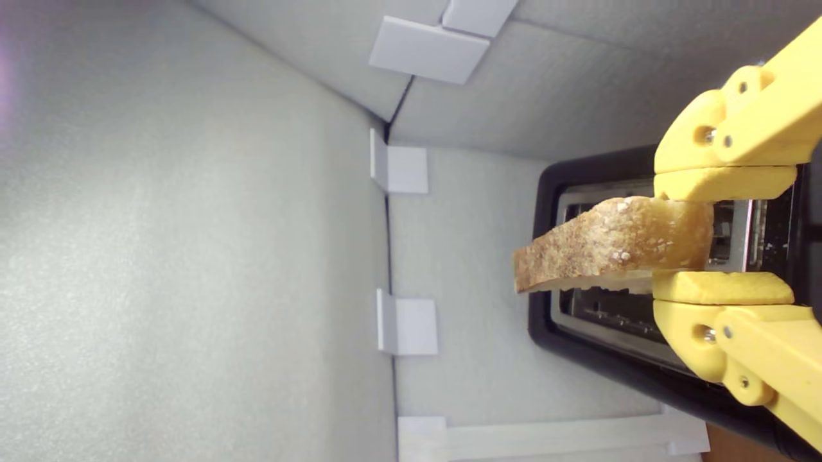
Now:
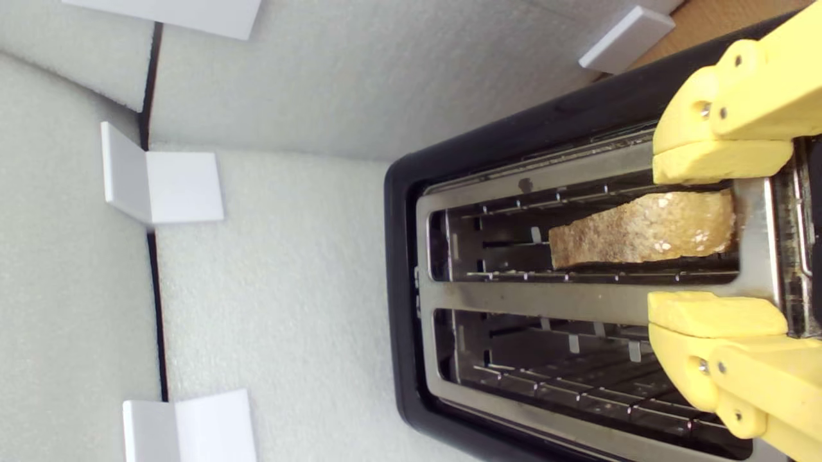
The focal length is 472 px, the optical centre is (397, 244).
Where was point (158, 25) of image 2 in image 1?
[412, 77]
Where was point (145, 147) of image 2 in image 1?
[387, 143]
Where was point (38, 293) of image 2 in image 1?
[346, 225]
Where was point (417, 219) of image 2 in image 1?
[558, 208]
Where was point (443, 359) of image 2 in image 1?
[564, 300]
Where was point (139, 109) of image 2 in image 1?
[388, 120]
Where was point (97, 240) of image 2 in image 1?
[367, 200]
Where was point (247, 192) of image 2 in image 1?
[443, 176]
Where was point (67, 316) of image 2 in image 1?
[356, 239]
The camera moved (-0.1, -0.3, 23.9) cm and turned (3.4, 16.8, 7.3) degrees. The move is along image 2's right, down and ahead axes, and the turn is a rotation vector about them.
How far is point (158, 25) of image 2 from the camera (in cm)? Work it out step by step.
Match in image 1: (412, 77)
Lens distortion: small
Corrected for the turn = (412, 77) rotated by (-3.4, -16.8, -7.3) degrees = (252, 110)
Shift in x = 252 - 158 = 94 px
Pixels from centre = 252 - 397 = -145 px
Depth = (focal length · move right - pixels from centre · move ahead) / shift = (472 · (-0.1) - (-145) · 23.9) / 94 = (-47.2 - (-3465.5)) / 94 = 3418.3 / 94 = 36.4 cm
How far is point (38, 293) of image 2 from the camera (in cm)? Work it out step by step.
Match in image 1: (346, 225)
Lens distortion: small
Corrected for the turn = (346, 225) rotated by (-3.4, -16.8, -7.3) degrees = (197, 269)
Shift in x = 197 - 38 = 159 px
Pixels from centre = 197 - 397 = -200 px
Depth = (focal length · move right - pixels from centre · move ahead) / shift = (472 · (-0.1) - (-200) · 23.9) / 159 = (-47.2 - (-4780)) / 159 = 4732.8 / 159 = 29.8 cm
